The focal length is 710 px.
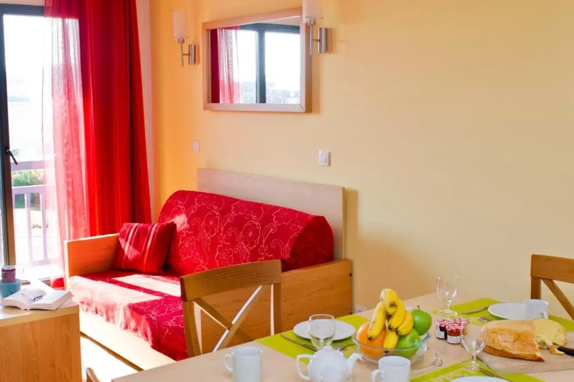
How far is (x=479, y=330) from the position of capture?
1988mm

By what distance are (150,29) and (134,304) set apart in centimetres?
251

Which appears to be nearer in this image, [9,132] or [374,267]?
[374,267]

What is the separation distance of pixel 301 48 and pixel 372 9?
1.75ft

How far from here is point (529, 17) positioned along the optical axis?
2.95m

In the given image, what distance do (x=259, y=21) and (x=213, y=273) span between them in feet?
7.08

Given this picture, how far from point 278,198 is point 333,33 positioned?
1.05m

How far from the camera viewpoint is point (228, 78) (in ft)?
15.3

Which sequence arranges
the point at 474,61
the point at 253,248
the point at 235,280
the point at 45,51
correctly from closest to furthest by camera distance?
the point at 235,280
the point at 474,61
the point at 253,248
the point at 45,51

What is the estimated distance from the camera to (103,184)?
5.23m

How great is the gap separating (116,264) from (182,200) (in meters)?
0.62

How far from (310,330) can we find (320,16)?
7.33 feet

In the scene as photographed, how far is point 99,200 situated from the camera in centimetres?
521

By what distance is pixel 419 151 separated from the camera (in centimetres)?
346

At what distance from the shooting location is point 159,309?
3665 mm

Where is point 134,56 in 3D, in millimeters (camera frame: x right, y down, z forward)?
(-1142, -1004, 5272)

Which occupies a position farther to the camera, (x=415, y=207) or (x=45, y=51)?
(x=45, y=51)

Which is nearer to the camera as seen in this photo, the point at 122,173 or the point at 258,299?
the point at 258,299

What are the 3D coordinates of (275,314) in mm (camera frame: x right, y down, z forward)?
(-46, 473, 2730)

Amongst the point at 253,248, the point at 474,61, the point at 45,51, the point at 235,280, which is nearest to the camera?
the point at 235,280

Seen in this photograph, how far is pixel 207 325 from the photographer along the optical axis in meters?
3.12

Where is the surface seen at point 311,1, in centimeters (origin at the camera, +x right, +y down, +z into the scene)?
(13, -103, 384)

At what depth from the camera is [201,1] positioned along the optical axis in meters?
4.90
